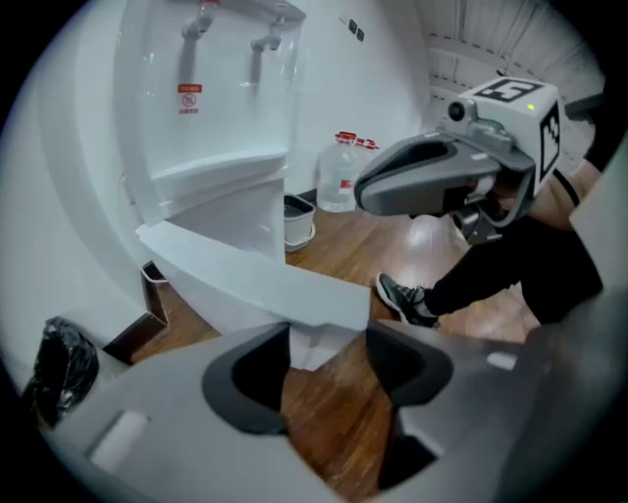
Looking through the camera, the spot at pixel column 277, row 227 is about thirty-eight centimetres away.
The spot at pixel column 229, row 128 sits seventeen centimetres from the camera.
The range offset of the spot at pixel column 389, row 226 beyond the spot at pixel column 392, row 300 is forty-six centimetres.
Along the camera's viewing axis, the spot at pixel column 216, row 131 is sixteen centimetres out.
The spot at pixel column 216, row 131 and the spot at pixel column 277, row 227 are twenty-six centimetres apart.
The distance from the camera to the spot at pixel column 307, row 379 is thirty-one centimetres.
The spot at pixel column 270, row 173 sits twenty-five centimetres from the camera.
